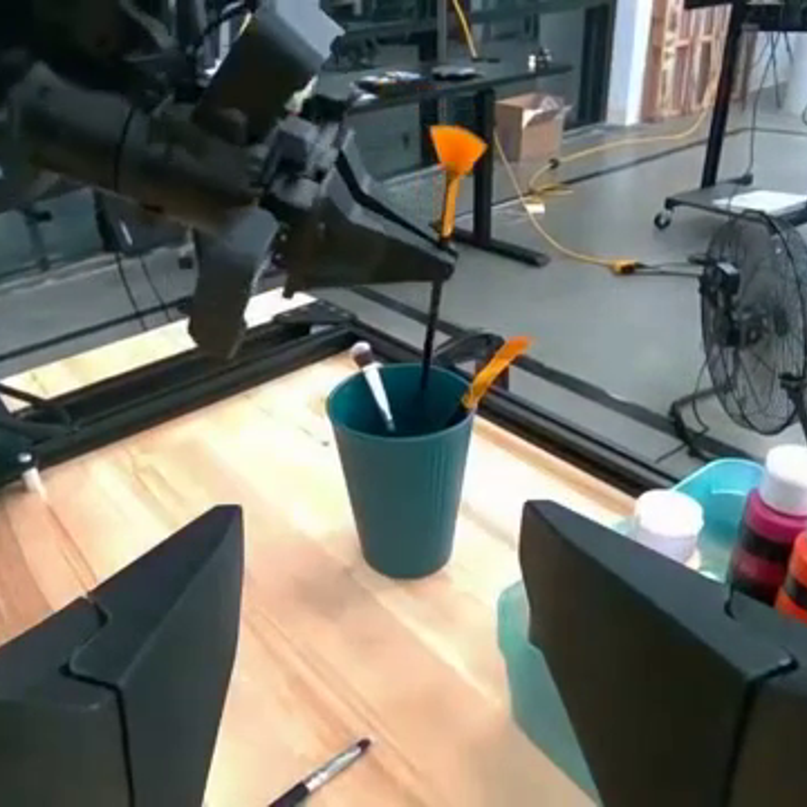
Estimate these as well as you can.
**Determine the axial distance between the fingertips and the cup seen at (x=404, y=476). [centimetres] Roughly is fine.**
25 cm

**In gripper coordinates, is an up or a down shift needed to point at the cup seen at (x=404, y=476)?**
down

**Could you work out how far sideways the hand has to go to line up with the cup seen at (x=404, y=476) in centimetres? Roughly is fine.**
3 cm to the right

